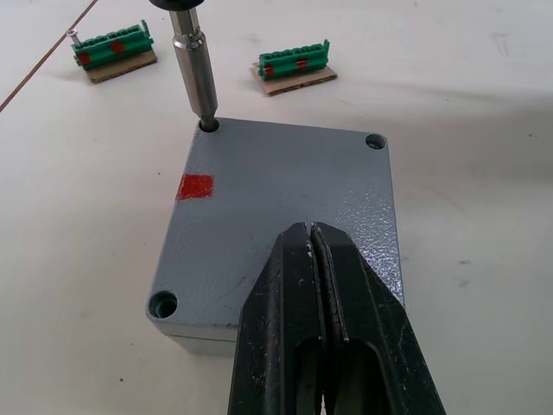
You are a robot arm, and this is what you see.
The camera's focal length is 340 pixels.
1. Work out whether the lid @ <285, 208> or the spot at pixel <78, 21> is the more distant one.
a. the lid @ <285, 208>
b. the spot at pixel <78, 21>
b
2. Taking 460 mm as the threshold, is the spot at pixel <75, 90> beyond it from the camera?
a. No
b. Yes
a
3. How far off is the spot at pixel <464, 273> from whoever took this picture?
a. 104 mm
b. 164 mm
b
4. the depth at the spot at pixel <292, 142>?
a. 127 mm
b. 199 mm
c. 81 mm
a
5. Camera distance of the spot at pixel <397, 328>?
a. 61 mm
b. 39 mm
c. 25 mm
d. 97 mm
a
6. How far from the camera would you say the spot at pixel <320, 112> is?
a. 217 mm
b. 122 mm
a
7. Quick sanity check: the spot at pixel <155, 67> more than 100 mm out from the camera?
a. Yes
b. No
a
